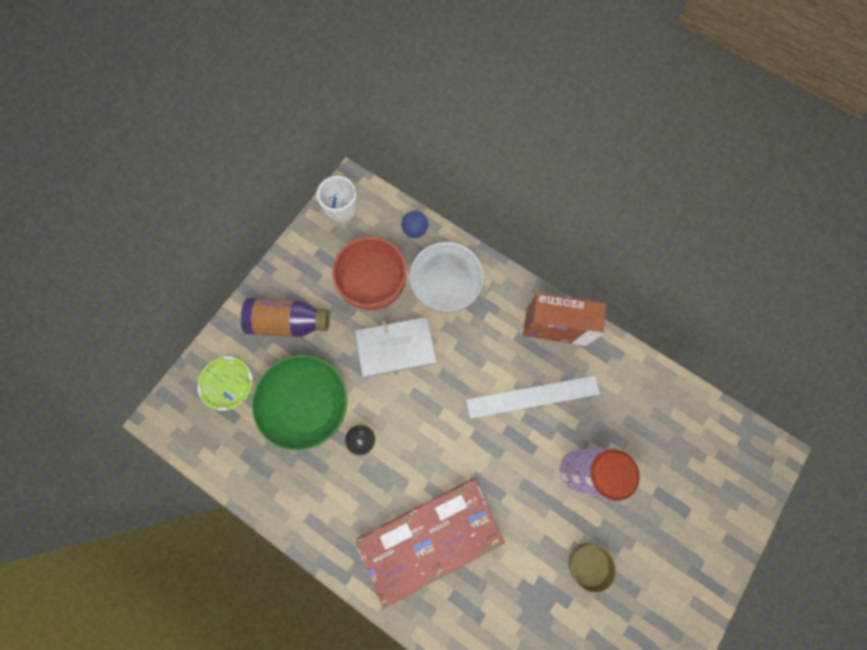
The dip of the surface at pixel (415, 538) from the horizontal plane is 0°.
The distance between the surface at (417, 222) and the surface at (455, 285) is 4 in.
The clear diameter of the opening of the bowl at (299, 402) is 5 in.
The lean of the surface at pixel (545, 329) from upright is 1°.
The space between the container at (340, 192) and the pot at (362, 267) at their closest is 2 in.
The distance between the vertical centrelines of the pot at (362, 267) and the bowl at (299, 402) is 8 in.
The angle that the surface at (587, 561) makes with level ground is 0°.
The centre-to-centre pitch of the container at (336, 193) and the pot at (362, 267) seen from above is 5 in.
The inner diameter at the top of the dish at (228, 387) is 3 in.
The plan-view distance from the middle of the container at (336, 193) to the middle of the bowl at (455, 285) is 8 in.
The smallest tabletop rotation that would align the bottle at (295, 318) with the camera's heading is 88°.
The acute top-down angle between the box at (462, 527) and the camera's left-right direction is 26°.
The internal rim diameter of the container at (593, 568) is 2 in.
